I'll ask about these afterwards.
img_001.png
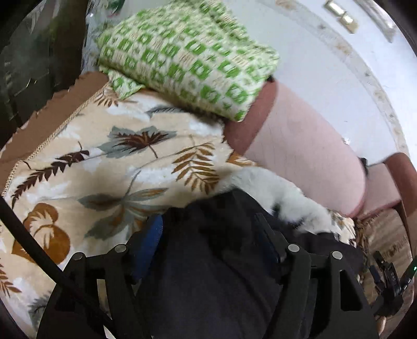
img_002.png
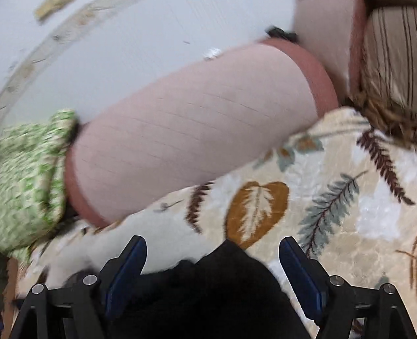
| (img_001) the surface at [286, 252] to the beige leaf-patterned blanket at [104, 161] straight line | 32 centimeters |
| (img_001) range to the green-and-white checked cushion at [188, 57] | 28 centimeters |
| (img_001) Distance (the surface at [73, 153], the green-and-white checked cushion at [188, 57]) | 31 centimeters |
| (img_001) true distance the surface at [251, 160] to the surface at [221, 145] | 11 centimeters |
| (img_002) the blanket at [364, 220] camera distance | 23 centimeters |
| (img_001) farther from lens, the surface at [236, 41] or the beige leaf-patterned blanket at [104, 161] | the surface at [236, 41] |
